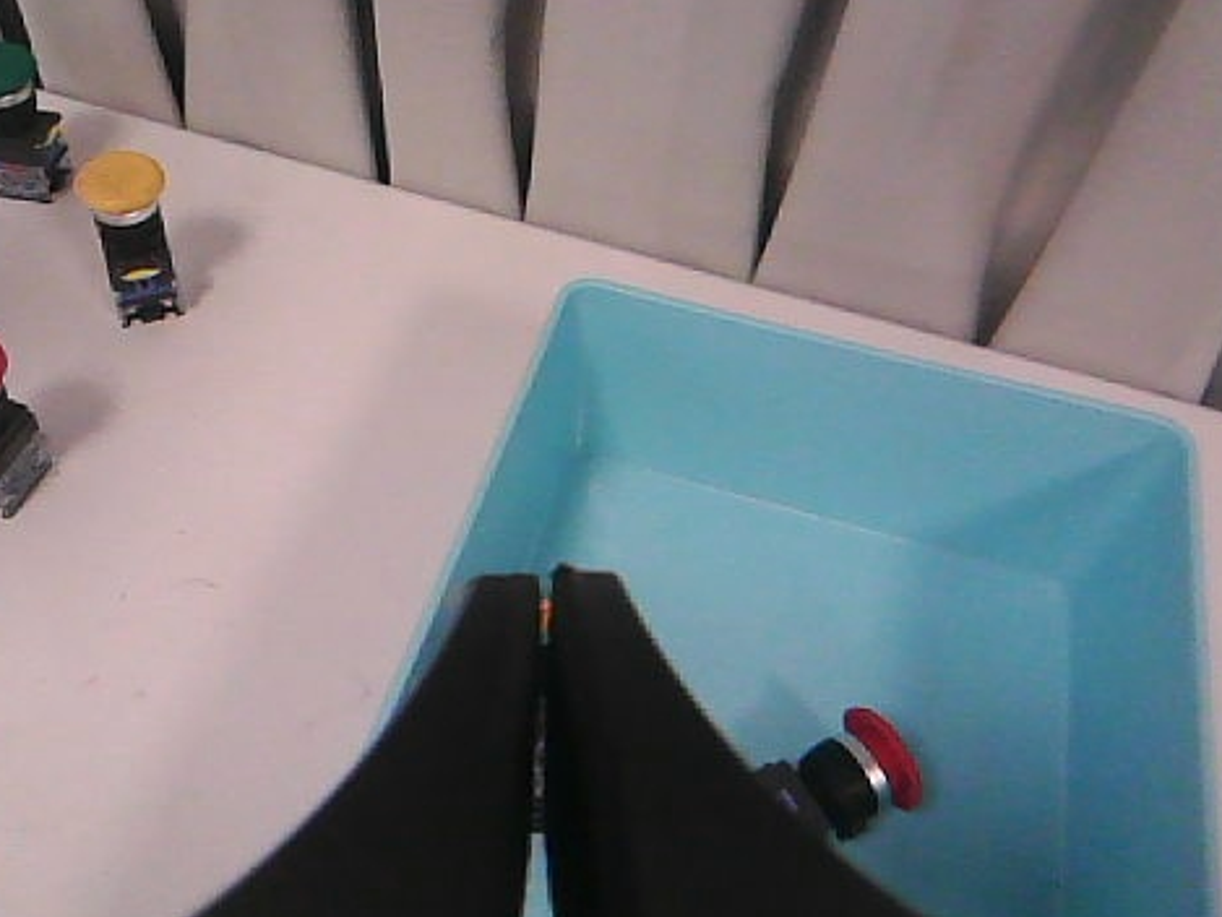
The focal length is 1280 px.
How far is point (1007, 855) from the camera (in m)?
0.469
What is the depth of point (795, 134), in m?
0.602
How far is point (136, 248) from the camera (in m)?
0.592
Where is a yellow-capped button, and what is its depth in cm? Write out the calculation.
Location: (121, 181)
Edge pixels: (76, 183), (162, 183)
Apparent span = 162 − 76 = 86 px
Physical span ≈ 3.8 cm
Distance = focal length × physical span / apparent span = 1280 × 3.8 / 86 = 56.6 cm
